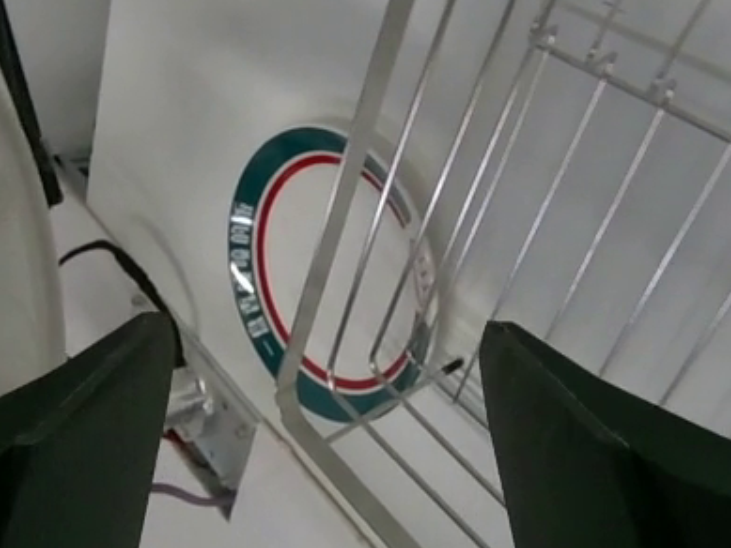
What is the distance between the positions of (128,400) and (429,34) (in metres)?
0.34

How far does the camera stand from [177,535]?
746 mm

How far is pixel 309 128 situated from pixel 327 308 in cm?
12.5

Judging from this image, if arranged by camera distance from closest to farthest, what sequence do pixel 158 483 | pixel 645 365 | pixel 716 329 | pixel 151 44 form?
1. pixel 716 329
2. pixel 645 365
3. pixel 151 44
4. pixel 158 483

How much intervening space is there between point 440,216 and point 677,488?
36.4 centimetres

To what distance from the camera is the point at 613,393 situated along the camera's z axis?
105mm

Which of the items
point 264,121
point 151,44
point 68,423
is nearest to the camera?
point 68,423

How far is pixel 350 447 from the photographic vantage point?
0.53m

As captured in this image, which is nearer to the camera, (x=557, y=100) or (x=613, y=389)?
(x=613, y=389)

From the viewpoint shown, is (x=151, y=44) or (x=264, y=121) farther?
(x=151, y=44)

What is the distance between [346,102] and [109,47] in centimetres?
32.4

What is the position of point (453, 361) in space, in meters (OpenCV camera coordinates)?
(0.051, 0.051, 0.443)

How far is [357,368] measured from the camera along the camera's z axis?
498 millimetres

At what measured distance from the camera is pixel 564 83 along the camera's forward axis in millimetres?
357

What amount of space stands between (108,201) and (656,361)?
0.56 metres

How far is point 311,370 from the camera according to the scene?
528mm

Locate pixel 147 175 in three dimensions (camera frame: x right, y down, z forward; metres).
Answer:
(-0.199, -0.090, 0.662)

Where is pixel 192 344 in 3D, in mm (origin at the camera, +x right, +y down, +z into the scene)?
(-152, 61, 649)

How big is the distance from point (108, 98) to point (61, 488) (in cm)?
66.6

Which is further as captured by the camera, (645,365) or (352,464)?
(352,464)

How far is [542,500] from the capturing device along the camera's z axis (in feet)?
0.36

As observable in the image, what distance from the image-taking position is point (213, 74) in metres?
0.56

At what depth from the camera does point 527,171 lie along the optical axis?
1.254 feet
